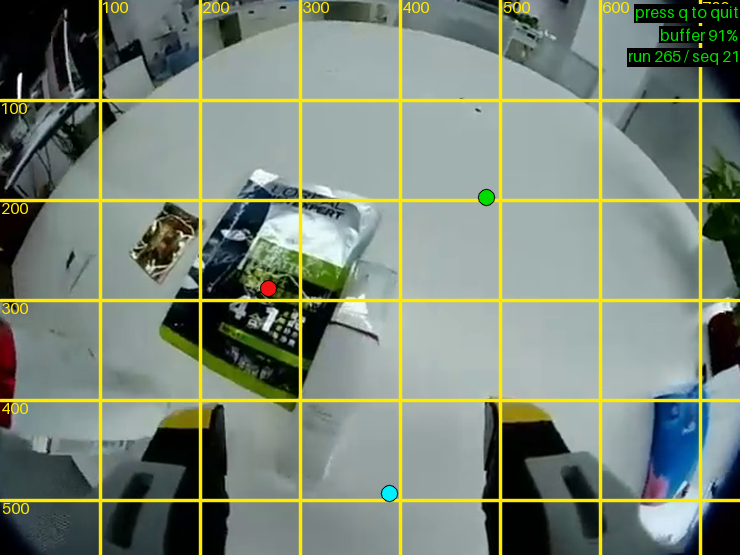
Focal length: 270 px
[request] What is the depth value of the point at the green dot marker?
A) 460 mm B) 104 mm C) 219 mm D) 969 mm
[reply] C
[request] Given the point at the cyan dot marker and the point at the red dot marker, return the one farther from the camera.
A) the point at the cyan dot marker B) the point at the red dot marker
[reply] B
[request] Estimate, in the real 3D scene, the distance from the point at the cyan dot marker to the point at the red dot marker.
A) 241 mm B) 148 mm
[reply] B
